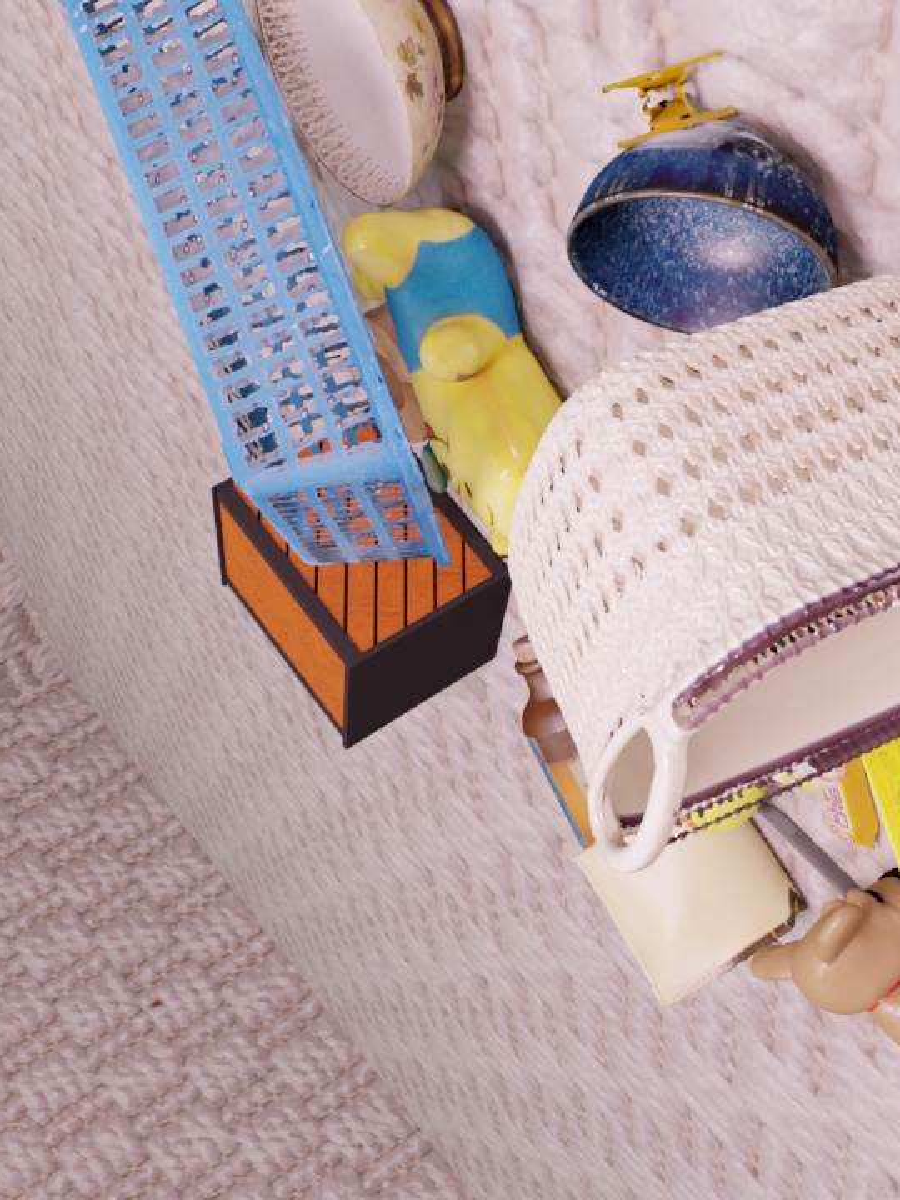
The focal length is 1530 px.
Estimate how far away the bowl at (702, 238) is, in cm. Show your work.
Endpoints: (567, 229), (836, 229)
Physical size ~ 11.2 cm
Size in the image = 836 - 567 = 269 px
Depth = focal length * physical size / size in the image = 1530 * 11.2 / 269 = 63.7 cm
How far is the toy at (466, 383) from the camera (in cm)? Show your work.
Endpoints: (357, 217), (506, 557)
Physical size ~ 21.4 cm
Size in the image = sqrt((506 - 357)**2 + (557 - 217)**2) = 371 px
Depth = focal length * physical size / size in the image = 1530 * 21.4 / 371 = 88.3 cm
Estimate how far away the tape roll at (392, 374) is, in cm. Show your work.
Endpoints: (373, 307), (418, 443)
Physical size ~ 9.7 cm
Size in the image = sqrt((418 - 373)**2 + (443 - 307)**2) = 143 px
Depth = focal length * physical size / size in the image = 1530 * 9.7 / 143 = 103.8 cm
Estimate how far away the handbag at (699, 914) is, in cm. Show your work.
Endpoints: (587, 847), (679, 1001)
Physical size ~ 11.6 cm
Size in the image = sqrt((679 - 587)**2 + (1001 - 847)**2) = 179 px
Depth = focal length * physical size / size in the image = 1530 * 11.6 / 179 = 99.2 cm
